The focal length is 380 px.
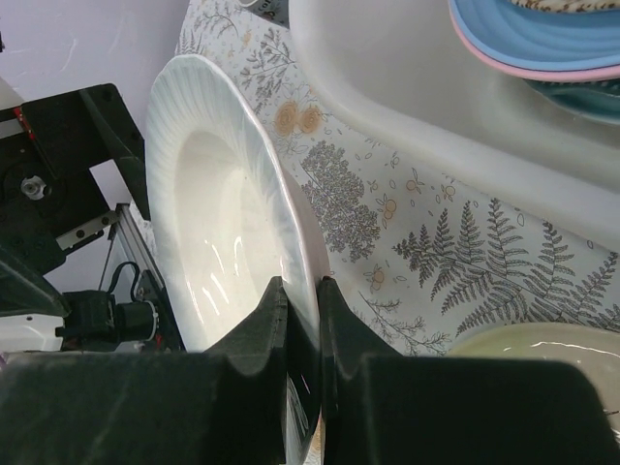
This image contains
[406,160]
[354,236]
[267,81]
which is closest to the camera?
[406,160]

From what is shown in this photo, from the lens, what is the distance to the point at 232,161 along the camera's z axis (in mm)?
184

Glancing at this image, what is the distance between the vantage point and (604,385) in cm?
20.0

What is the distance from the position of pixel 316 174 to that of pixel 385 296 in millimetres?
143

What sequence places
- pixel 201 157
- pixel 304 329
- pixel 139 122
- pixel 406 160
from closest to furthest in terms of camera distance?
1. pixel 304 329
2. pixel 201 157
3. pixel 406 160
4. pixel 139 122

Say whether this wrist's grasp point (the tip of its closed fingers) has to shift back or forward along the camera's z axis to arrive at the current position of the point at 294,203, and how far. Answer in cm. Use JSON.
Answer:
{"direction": "back", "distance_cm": 3.3}

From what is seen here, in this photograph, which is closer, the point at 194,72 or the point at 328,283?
the point at 328,283

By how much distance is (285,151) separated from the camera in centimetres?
42.2

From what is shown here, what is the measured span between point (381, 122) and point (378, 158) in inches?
7.16

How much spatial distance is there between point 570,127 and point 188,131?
217 mm

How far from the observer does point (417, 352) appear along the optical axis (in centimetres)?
29.0

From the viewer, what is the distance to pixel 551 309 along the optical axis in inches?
8.95

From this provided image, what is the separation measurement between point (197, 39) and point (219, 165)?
1.685 feet

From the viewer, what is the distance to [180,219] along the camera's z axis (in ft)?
0.723

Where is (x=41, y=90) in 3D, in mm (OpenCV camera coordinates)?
(-447, -243, 625)

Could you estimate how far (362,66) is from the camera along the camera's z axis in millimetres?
188

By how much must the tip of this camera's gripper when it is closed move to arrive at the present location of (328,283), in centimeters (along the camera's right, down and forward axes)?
(0.7, -0.4, -2.3)

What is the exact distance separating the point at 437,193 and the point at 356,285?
10.6 centimetres

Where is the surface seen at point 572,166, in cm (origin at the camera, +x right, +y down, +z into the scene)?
(15.5, -4.2, 22.2)

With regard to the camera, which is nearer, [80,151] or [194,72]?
[194,72]

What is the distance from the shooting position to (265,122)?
45.3cm

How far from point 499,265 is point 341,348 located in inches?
8.19

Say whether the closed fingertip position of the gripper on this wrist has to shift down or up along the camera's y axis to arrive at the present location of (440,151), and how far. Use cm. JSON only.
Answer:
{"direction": "up", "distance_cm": 4.9}

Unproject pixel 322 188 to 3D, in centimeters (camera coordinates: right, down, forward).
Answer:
(1.2, -4.8, 37.6)

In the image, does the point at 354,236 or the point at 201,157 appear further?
the point at 354,236

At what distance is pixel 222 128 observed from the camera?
0.503 feet

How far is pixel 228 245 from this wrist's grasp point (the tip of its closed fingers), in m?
0.082
